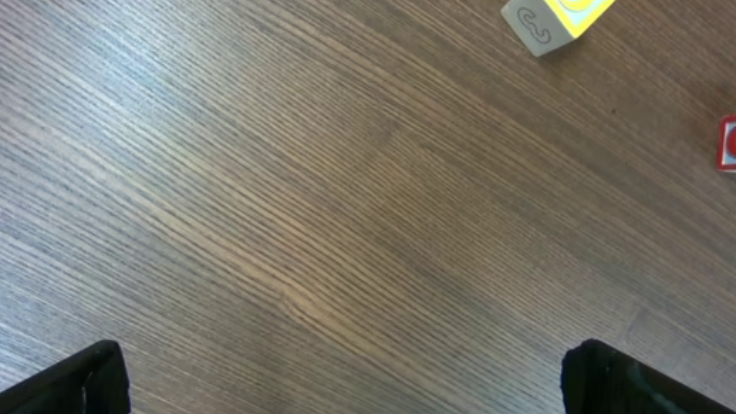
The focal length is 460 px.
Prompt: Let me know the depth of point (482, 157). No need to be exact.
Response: That's 23 centimetres.

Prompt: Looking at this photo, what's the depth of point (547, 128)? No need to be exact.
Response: 23 centimetres.

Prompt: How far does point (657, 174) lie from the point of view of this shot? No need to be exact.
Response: Point (657, 174) sits about 25 centimetres away.

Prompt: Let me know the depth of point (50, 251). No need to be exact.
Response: 19 centimetres from the camera.

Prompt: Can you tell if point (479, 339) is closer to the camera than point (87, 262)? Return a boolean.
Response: false

